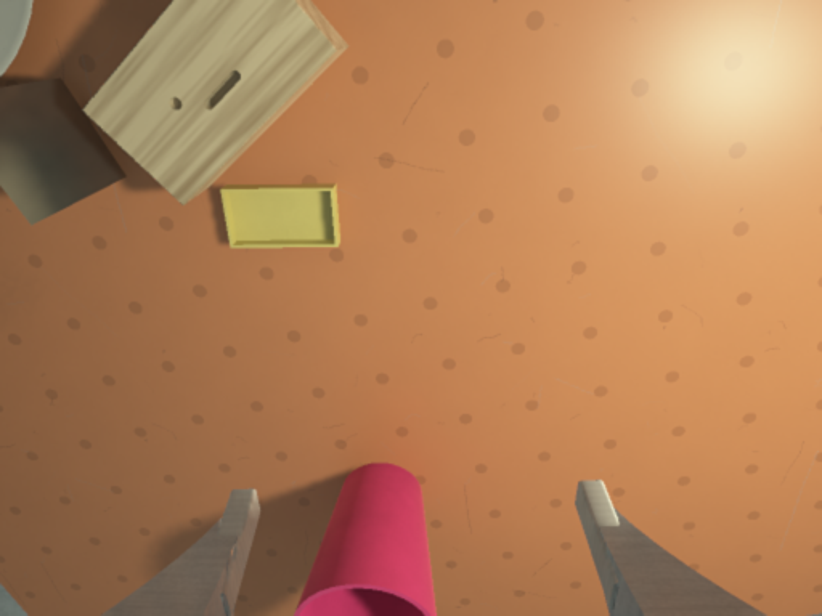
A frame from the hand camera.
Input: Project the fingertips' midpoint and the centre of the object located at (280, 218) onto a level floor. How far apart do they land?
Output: 8.6 cm
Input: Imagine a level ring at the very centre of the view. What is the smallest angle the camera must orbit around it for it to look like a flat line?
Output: 63°
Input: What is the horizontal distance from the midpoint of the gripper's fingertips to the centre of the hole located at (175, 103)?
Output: 13.9 cm
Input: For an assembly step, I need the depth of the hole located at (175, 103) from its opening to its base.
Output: 0.4 cm
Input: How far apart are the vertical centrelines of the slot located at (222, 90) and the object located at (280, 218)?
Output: 7.3 cm
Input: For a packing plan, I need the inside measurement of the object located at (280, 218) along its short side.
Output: 3.2 cm
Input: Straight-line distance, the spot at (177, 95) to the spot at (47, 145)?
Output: 7.1 cm
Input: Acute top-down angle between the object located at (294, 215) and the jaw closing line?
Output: 0°
